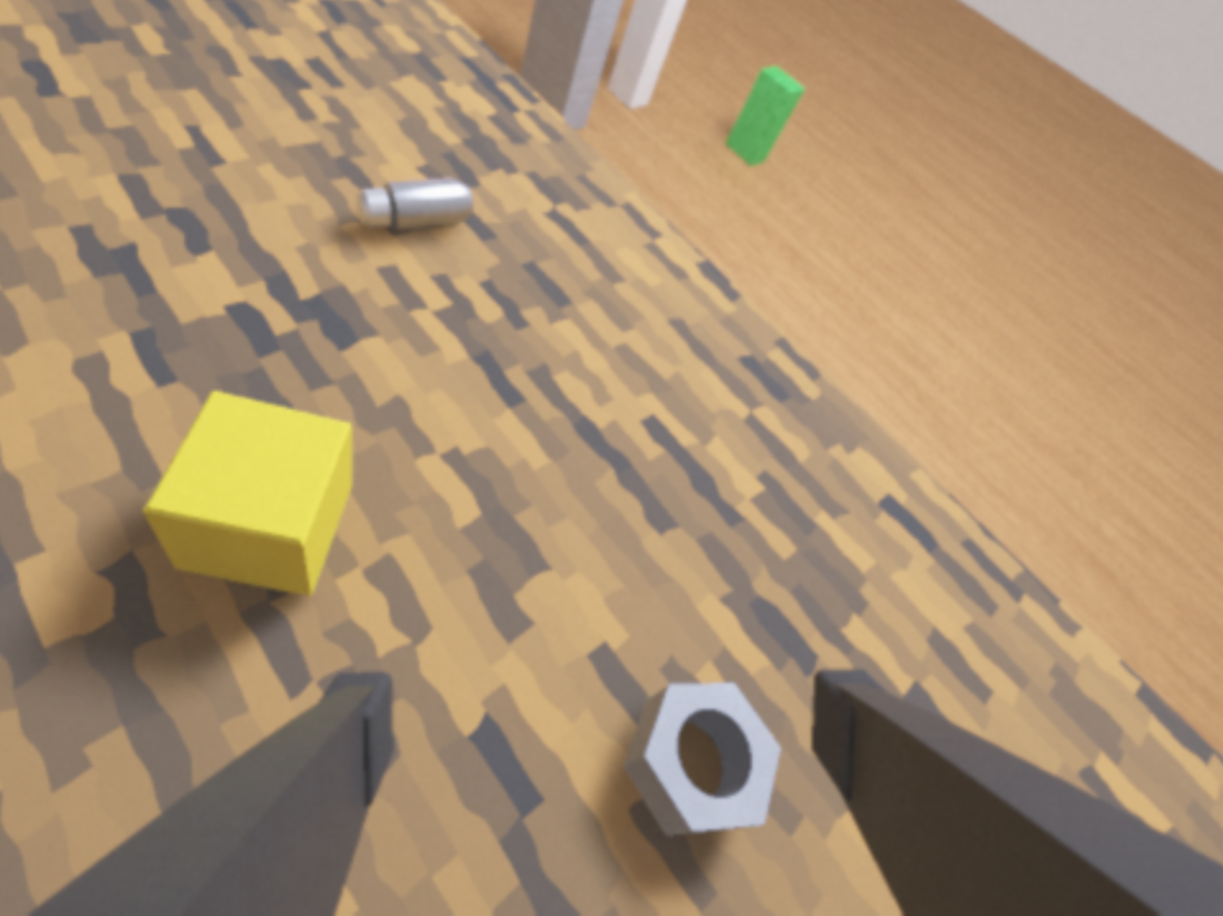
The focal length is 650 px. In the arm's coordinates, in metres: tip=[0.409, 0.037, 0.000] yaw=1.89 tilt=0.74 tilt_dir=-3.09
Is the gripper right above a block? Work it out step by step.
Block: pixel (254, 495)
Where the gripper would land, going straight down: (510, 779)
Offset right in the picture ≈ -0.081 m
Offset up in the picture ≈ 0.063 m
Picture right, in the arm's axes = (cos(yaw), sin(yaw)) = (cos(1.89), sin(1.89)) = (-0.314, 0.949)
Picture up, in the arm's axes = (-sin(yaw), cos(yaw)) = (-0.949, -0.314)
Move = offset right × picture right + offset up × picture up = -0.081 × (-0.314, 0.949) + 0.063 × (-0.949, -0.314) = (-0.034, -0.097) m
Target = tip + move = (0.409, 0.037) + (-0.034, -0.097) = (0.375, -0.060) m
Length of the move = √((-0.034)² + (-0.097)²) = 0.103 m
Lined up (within 0.02 m)? 0.103 ≥ 0.02, so no
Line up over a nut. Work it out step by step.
Nut: pixel (735, 750)
Where the gripper would land, going straight down: (510, 779)
Offset right in the picture ≈ 0.070 m
Offset up in the picture ≈ 0.007 m
Picture right, in the arm's axes = (cos(yaw), sin(yaw)) = (cos(1.89), sin(1.89)) = (-0.314, 0.949)
Picture up, in the arm's axes = (-sin(yaw), cos(yaw)) = (-0.949, -0.314)
Move = offset right × picture right + offset up × picture up = 0.070 × (-0.314, 0.949) + 0.007 × (-0.949, -0.314) = (-0.029, 0.064) m
Target = tip + move = (0.409, 0.037) + (-0.029, 0.064) = (0.380, 0.101) m
Length of the move = √((-0.029)² + 0.064²) = 0.070 m
Lined up already (within 0.02 m)? 0.070 ≥ 0.02, so no
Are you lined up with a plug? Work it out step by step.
Plug: pixel (415, 205)
Where the gripper would land, going straight down: (510, 779)
Offset right in the picture ≈ -0.057 m
Offset up in the picture ≈ 0.229 m
Picture right, in the arm's axes = (cos(yaw), sin(yaw)) = (cos(1.89), sin(1.89)) = (-0.314, 0.949)
Picture up, in the arm's axes = (-sin(yaw), cos(yaw)) = (-0.949, -0.314)
Move = offset right × picture right + offset up × picture up = -0.057 × (-0.314, 0.949) + 0.229 × (-0.949, -0.314) = (-0.199, -0.126) m
Target = tip + move = (0.409, 0.037) + (-0.199, -0.126) = (0.210, -0.089) m
Length of the move = √((-0.199)² + (-0.126)²) = 0.236 m
Lined up (within 0.02 m)? 0.236 ≥ 0.02, so no
